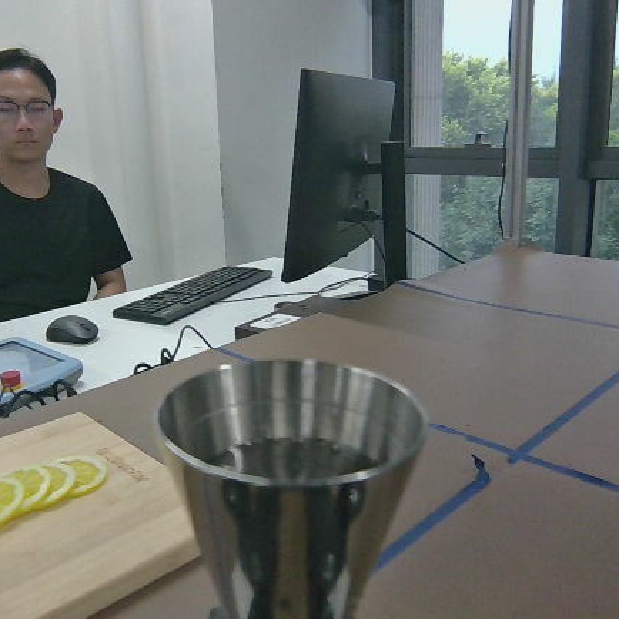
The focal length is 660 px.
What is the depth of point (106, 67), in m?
2.541
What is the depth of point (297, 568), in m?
0.145
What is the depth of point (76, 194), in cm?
175.3
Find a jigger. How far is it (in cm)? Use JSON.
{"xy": [291, 454], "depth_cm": 19.5}
